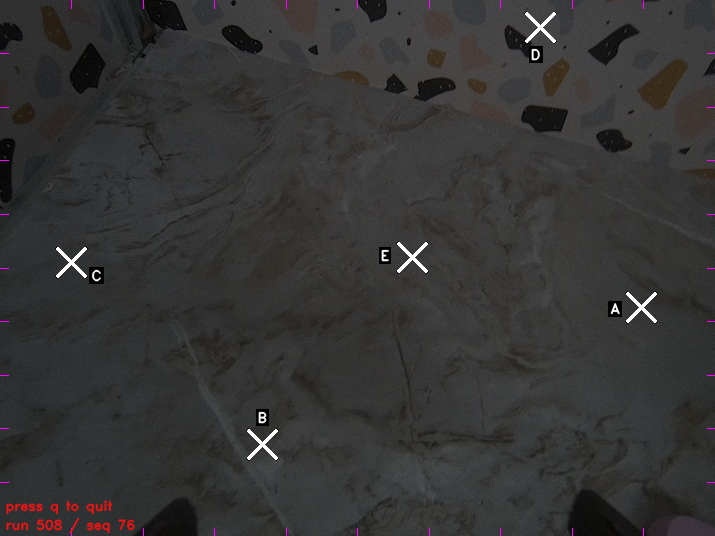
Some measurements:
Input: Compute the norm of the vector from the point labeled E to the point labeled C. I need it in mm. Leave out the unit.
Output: 290
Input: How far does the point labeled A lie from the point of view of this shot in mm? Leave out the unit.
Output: 363
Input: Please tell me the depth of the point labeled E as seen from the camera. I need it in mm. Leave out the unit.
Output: 366
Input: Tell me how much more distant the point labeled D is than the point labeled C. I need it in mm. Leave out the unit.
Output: 101
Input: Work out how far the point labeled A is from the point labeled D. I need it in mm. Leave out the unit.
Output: 303
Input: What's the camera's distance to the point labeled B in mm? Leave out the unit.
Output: 267
